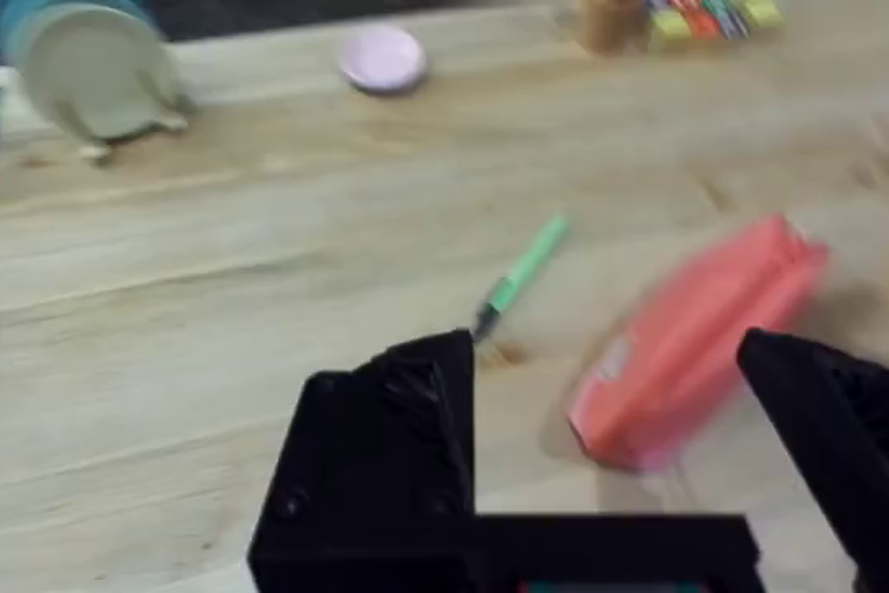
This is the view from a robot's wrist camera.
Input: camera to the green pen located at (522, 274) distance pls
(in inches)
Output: 19.6
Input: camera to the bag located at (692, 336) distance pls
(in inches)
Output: 15.8
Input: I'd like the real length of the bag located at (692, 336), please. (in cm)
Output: 22.9
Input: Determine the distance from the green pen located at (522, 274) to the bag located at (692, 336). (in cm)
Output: 15.0
